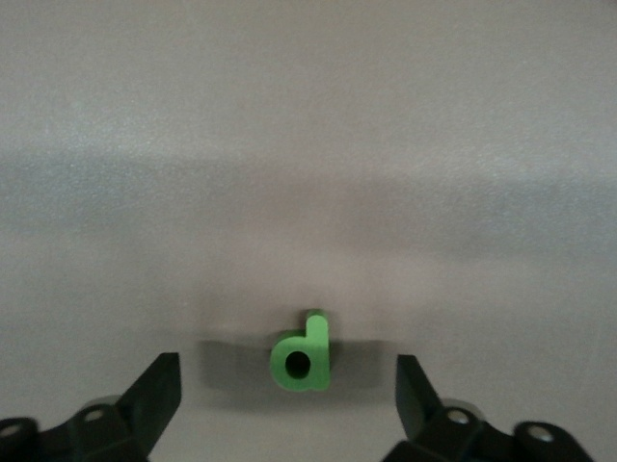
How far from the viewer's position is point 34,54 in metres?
0.14

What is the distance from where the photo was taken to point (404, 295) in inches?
6.00

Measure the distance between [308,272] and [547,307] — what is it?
0.10 meters

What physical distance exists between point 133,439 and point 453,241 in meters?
0.12

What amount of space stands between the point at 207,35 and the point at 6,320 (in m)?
0.15

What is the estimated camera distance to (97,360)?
0.16 meters

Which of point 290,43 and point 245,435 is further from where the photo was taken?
point 245,435

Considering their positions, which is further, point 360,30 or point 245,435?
point 245,435

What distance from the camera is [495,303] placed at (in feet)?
0.50

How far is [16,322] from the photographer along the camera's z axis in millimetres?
159

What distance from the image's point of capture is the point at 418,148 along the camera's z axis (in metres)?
0.14

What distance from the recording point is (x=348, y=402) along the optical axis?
15.9 cm

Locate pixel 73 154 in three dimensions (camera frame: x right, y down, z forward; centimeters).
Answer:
(-9.5, -3.2, 14.8)

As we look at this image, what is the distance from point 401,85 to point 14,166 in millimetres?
157

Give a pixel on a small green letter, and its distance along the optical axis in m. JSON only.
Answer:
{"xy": [301, 353], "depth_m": 0.157}

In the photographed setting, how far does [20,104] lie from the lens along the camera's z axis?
14.6 cm

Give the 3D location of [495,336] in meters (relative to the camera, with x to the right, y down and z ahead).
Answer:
(0.076, 0.042, 0.154)

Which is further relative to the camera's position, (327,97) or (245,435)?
(245,435)
